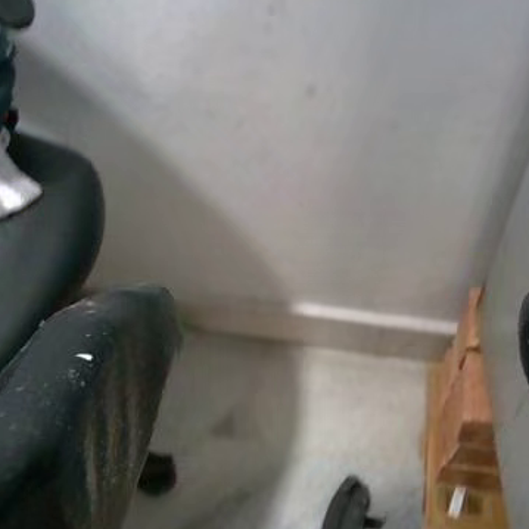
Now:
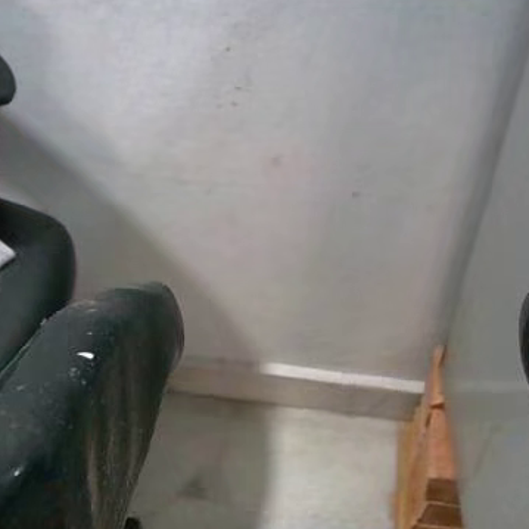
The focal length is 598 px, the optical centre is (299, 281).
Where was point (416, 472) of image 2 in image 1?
[447, 413]
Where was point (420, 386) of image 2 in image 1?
[453, 328]
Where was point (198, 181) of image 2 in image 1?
[227, 114]
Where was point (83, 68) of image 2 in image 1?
out of view
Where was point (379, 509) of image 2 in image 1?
[409, 448]
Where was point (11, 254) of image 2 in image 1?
[37, 191]
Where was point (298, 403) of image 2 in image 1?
[328, 343]
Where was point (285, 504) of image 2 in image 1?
[315, 442]
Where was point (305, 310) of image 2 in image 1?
[338, 249]
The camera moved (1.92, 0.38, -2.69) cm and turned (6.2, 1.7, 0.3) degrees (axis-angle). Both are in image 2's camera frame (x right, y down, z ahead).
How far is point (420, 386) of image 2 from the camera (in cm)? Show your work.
Same point in image 1: (453, 328)
Lens distortion: small
With the camera's turn undone = (453, 328) rotated by (-6.2, -1.7, -0.3) degrees = (437, 393)
Disparity in x = 437 - 420 = 17 px
Pixels from centre = 437 - 299 = 138 px
Depth = (focal length · move right - pixels from centre · move ahead) / disparity = (598 · 1.92 - 138 · (-2.69)) / 17 = (1148.16 - (-371.22)) / 17 = 1519.38 / 17 = 89.4 cm
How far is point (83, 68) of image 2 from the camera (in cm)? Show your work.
Same point in image 1: out of view, so can't triangulate
Depth by eye ≈ 65.0 cm
